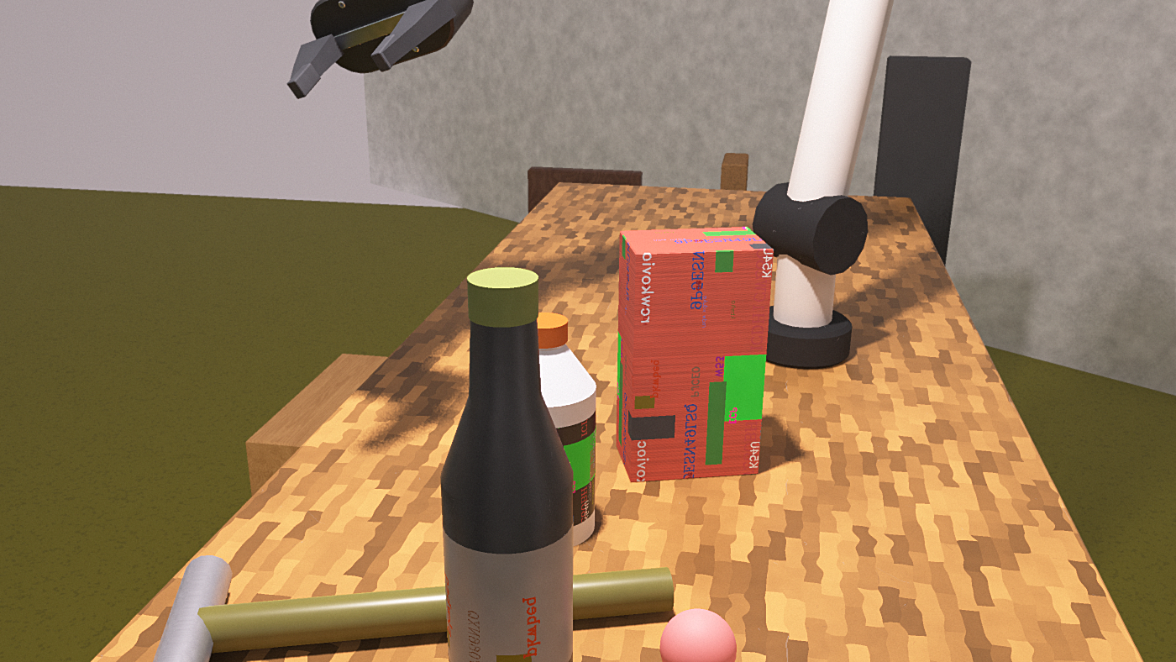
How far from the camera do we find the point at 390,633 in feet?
1.888

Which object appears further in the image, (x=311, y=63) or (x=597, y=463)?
(x=597, y=463)

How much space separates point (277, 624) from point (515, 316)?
24.9 cm

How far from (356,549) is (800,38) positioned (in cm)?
342.5

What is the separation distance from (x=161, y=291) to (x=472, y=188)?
1.729m

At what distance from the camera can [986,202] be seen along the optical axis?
11.214 feet

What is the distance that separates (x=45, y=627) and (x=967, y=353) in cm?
184.0

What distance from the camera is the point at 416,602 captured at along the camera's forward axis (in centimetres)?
57.7

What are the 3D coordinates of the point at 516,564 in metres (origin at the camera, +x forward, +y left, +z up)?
(0.457, 0.031, -0.102)

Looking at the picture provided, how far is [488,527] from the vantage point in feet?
1.480

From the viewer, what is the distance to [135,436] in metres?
2.838

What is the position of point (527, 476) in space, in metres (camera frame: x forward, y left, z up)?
(0.449, 0.026, -0.062)

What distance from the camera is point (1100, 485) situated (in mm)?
2616

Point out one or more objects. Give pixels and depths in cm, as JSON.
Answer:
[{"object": "bottle", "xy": [506, 491], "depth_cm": 44.7}, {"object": "box", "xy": [691, 351], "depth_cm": 72.9}]

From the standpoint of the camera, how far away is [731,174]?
7.782 feet

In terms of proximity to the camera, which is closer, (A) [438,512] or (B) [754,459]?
(A) [438,512]

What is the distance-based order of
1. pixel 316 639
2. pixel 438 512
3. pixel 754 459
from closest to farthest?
pixel 316 639, pixel 438 512, pixel 754 459

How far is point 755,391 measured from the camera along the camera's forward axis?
747mm
